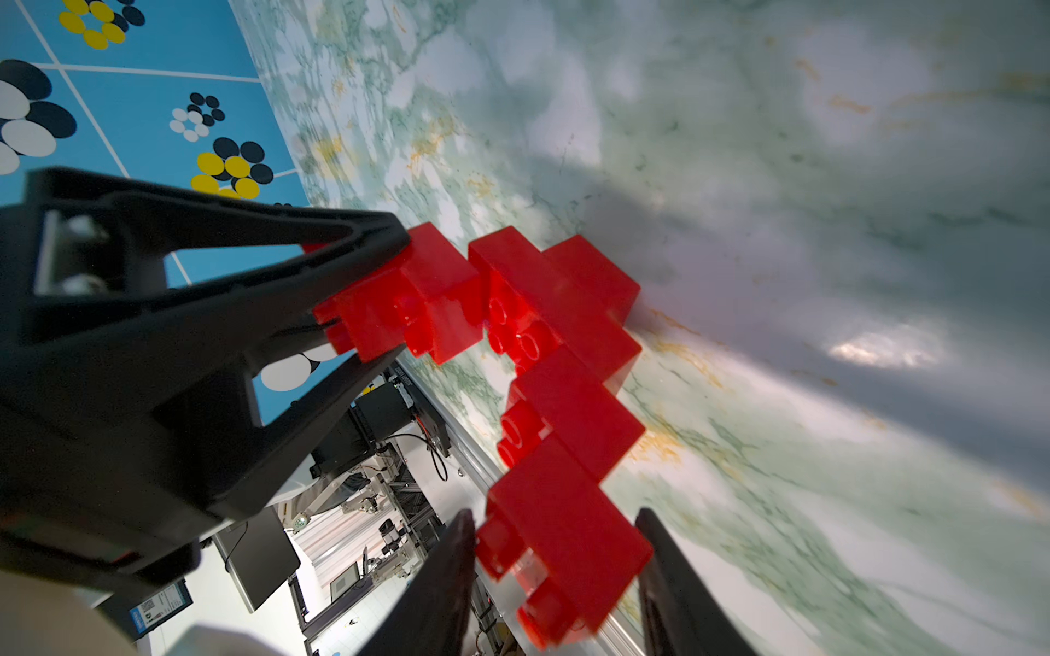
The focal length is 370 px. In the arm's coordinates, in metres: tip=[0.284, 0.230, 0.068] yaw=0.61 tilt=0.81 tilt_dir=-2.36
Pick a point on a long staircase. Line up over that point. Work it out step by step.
Long staircase: pixel (569, 410)
Spot straight below the gripper: (675, 401)
Error right in the image ≈ -0.004 m
Error up in the image ≈ 0.029 m (measured in the arm's xy plane; from this camera angle, the point appears below the landing spot)
Image right, in the arm's axes = (cos(yaw), sin(yaw)) = (cos(0.61), sin(0.61)) = (0.820, 0.573)
Image up, in the arm's axes = (-sin(yaw), cos(yaw)) = (-0.573, 0.820)
Move = error right × image right + error up × image up = -0.004 × (0.820, 0.573) + 0.029 × (-0.573, 0.820) = (-0.020, 0.021) m
Goal = tip + move = (0.284, 0.230) + (-0.020, 0.021) = (0.264, 0.251) m
Length of the move = √((-0.020)² + 0.021²) = 0.029 m
Lined up before the move (within 0.02 m)? 0.029 ≥ 0.02, so no
